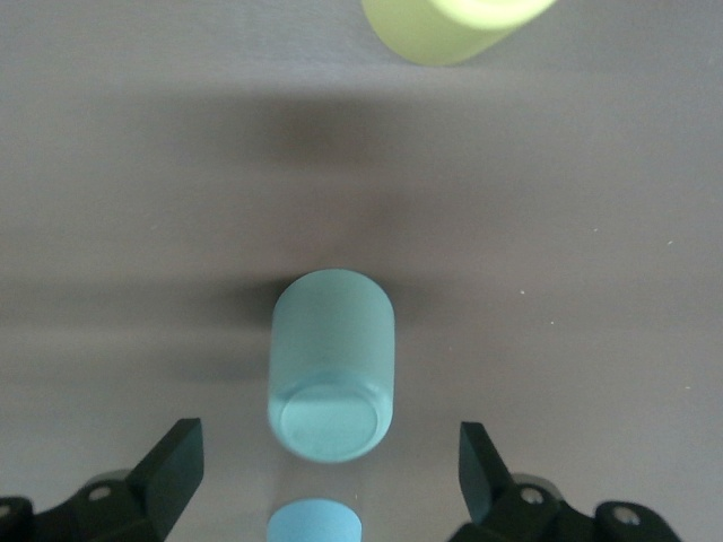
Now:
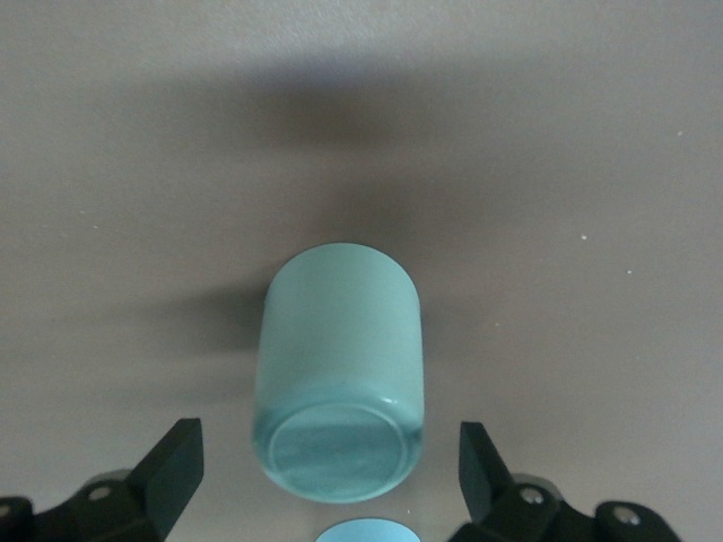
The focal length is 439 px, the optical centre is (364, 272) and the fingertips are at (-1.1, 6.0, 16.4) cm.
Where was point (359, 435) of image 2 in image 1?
[347, 410]
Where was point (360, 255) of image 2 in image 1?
[359, 279]
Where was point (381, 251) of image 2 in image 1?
[372, 276]
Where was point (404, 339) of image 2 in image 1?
[384, 346]
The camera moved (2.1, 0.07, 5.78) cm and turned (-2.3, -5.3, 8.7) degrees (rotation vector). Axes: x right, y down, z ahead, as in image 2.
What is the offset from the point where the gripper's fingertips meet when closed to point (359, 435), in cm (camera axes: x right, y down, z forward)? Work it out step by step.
Same point in image 1: (347, 410)
Lens distortion: small
With the camera's turn undone = (347, 410) rotated by (2.3, 5.3, -8.7) degrees = (407, 389)
Parallax in x = 407 - 359 = 48 px
Pixels from centre = 407 - 364 = 43 px
Depth = (focal length × move right - pixels from centre × move ahead) / parallax = (439 × 2.1 - 43 × 5.78) / 48 = (921.9 - 248.54) / 48 = 673.36 / 48 = 14.0 cm
Right of the camera = (x - centre x) × depth / focal length = (359 - 364) × 14.0 / 439 = -0.2 cm
Down from the camera = (y - centre y) × depth / focal length = (435 - 272) × 14.0 / 439 = 5.2 cm
From the fingertips = (right, down, depth) - fingertips = (-0.2, 5.2, 14.0) - (-1.1, 6.0, 16.4) = (0.9, -0.8, -2.4) cm
Between the fingers? maybe
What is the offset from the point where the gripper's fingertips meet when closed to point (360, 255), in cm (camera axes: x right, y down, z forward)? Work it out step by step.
Same point in image 1: (359, 279)
Lens distortion: small
With the camera's turn undone = (359, 279) rotated by (2.3, 5.3, -8.7) degrees = (399, 259)
Parallax in x = 399 - 360 = 39 px
Pixels from centre = 399 - 364 = 35 px
Depth = (focal length × move right - pixels from centre × move ahead) / parallax = (439 × 2.1 - 35 × 5.78) / 39 = (921.9 - 202.3) / 39 = 719.6 / 39 = 18.5 cm
Right of the camera = (x - centre x) × depth / focal length = (360 - 364) × 18.5 / 439 = -0.2 cm
Down from the camera = (y - centre y) × depth / focal length = (255 - 272) × 18.5 / 439 = -0.7 cm
From the fingertips = (right, down, depth) - fingertips = (-0.2, -0.7, 18.5) - (-1.1, 6.0, 16.4) = (0.9, -6.7, 2.1) cm
Between the fingers? no
